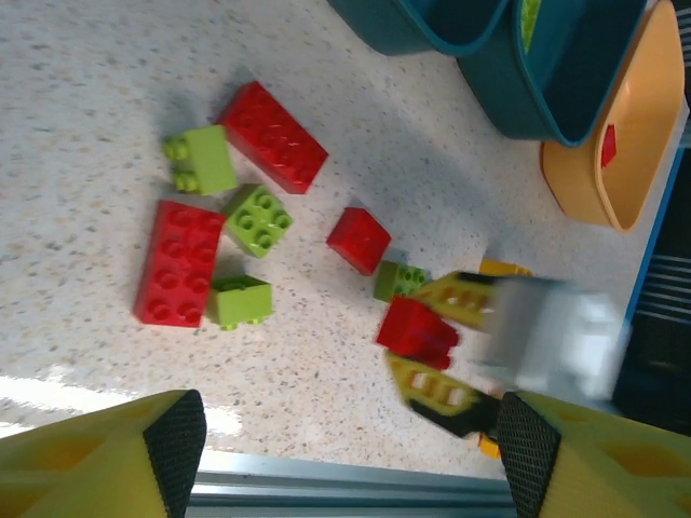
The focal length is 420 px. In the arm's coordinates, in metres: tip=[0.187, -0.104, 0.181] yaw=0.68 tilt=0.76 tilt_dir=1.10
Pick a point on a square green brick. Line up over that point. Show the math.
Square green brick: pixel (257, 221)
Where the gripper would land: (153, 284)
Error right in the picture ≈ 0.058 m
Error up in the picture ≈ 0.027 m
Picture right, in the arm's axes = (cos(yaw), sin(yaw)) = (cos(0.68), sin(0.68)) = (0.778, 0.629)
Picture up, in the arm's axes = (-sin(yaw), cos(yaw)) = (-0.629, 0.778)
Move = error right × picture right + error up × picture up = 0.058 × (0.778, 0.629) + 0.027 × (-0.629, 0.778) = (0.028, 0.057) m
Goal = tip + move = (0.187, -0.104) + (0.028, 0.057) = (0.215, -0.047) m
Distance to move = √(0.028² + 0.057²) = 0.064 m
Already lined up (within 0.02 m)? 0.064 ≥ 0.02, so no
